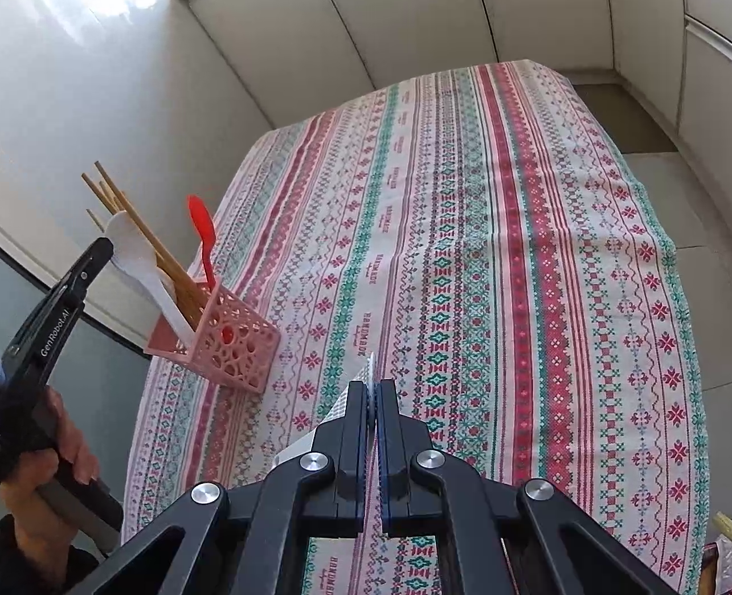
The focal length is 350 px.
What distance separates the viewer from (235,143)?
0.95 meters

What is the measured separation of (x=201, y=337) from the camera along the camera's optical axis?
0.830 ft

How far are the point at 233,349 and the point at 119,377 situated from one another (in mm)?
346

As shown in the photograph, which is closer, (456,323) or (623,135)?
(456,323)

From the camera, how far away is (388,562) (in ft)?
0.67

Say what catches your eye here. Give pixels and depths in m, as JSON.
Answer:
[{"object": "white spoon", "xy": [141, 271], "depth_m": 0.241}, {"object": "tablecloth", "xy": [497, 260], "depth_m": 0.297}, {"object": "pink holder", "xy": [235, 342], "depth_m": 0.292}]

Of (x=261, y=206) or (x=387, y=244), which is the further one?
(x=261, y=206)

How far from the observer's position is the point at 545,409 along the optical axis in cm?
22.0

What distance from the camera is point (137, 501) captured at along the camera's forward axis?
0.997 ft

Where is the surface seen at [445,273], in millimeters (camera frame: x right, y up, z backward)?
(72, 22, -311)

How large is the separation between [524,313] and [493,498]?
0.729 feet

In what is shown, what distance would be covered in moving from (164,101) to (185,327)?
0.76m

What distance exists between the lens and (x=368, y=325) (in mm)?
315

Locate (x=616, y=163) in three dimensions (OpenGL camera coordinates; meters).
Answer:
(0.283, 0.154, -0.301)

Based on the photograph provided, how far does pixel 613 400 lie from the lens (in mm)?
200

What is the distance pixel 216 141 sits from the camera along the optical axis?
2.849ft

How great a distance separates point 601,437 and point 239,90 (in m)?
1.25

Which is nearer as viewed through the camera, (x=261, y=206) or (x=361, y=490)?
(x=361, y=490)
